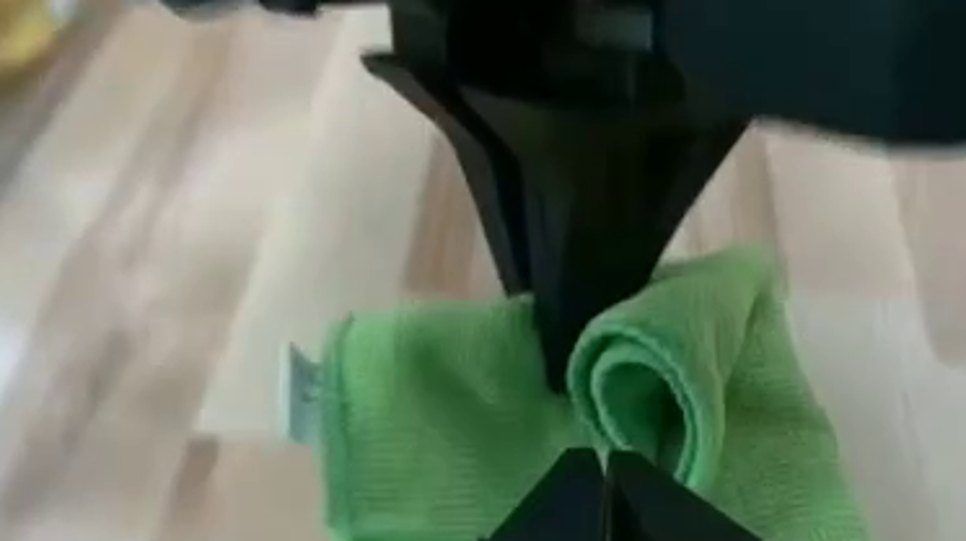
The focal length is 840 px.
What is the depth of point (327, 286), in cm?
22.8
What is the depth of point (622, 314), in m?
0.156
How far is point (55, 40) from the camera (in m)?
0.309
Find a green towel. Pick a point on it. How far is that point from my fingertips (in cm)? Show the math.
Where the fingertips would meet: pixel (603, 485), depth: about 11.0 cm
Green towel: pixel (451, 425), depth: about 17.1 cm
Forward = object depth - fingertip depth = 17.1 - 11.0 = 6.1 cm
Right of the fingertips: about -2.5 cm
Down from the fingertips: about -0.1 cm
Distance = sqrt(forward^2 + right^2 + down^2) = sqrt(6.1^2 + (-2.5)^2 + (-0.1)^2) = 6.6 cm
